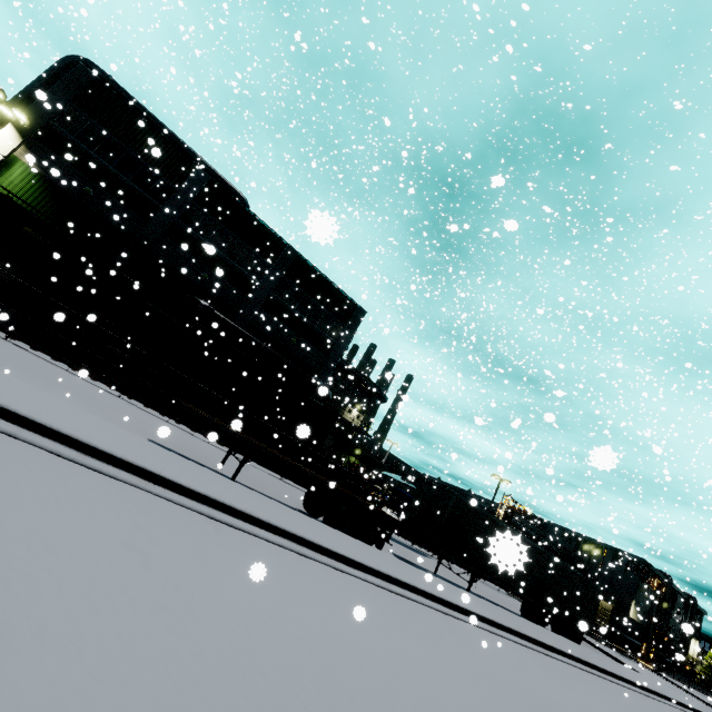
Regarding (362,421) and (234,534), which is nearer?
(234,534)

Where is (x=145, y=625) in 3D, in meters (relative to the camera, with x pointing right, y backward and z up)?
(-1.83, -3.09, -2.34)

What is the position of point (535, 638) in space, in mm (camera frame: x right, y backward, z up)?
(6561, -13000, -10298)

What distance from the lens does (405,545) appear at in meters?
22.9

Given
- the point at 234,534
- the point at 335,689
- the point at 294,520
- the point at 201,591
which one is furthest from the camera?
the point at 294,520

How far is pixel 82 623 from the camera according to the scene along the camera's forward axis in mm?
2752

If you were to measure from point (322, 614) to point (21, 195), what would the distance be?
27325 mm

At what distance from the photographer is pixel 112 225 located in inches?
892

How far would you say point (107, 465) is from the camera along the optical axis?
628 cm

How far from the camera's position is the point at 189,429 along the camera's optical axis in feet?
54.7

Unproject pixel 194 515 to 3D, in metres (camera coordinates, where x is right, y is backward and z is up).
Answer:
(-2.96, -6.52, -2.92)

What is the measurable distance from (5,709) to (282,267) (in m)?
28.1

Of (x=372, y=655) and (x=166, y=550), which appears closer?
(x=166, y=550)

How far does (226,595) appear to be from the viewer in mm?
4352

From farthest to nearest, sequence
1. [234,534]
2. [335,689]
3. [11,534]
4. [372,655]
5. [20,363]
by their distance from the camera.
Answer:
[20,363]
[234,534]
[372,655]
[335,689]
[11,534]

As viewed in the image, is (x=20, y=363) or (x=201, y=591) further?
(x=20, y=363)

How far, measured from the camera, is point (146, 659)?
9.03 feet

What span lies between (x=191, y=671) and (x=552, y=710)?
8.04 metres

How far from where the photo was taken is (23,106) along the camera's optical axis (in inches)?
829

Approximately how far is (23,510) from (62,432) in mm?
2713

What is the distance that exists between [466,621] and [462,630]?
55.1 inches

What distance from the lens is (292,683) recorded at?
11.3ft

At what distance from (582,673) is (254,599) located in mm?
15457
